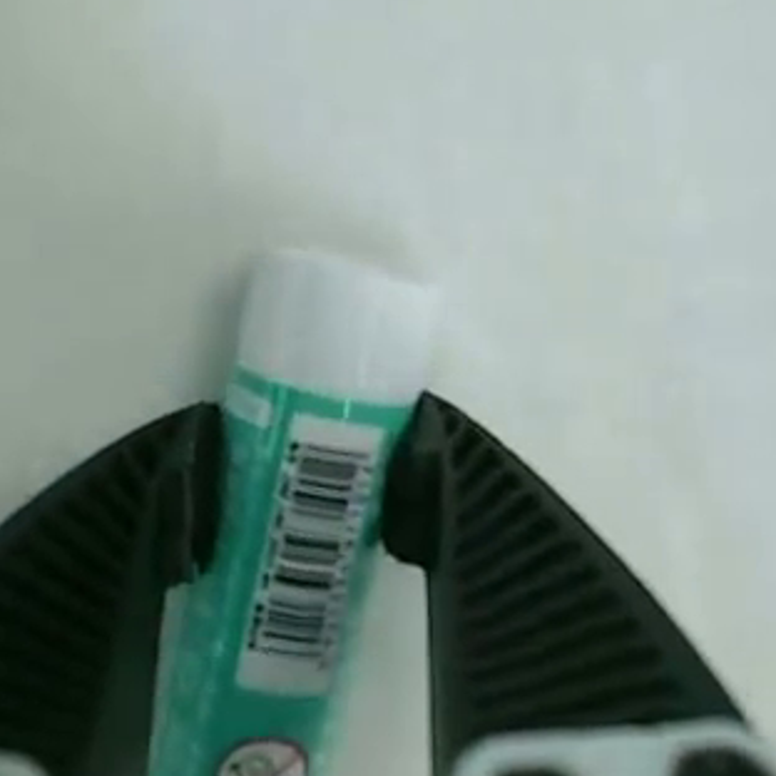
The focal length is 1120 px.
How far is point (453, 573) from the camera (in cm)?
10.6
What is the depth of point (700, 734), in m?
0.083
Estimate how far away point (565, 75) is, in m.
0.139
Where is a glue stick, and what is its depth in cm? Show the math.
Position in the image: (334, 351)
Edges: (214, 550), (369, 585)
Size in the image = sqrt((369 - 214)^2 + (585 - 550)^2) = 159 px
Real size ≈ 1.9 cm
Distance = focal length * real size / size in the image = 1120 * 1.9 / 159 = 13.4 cm
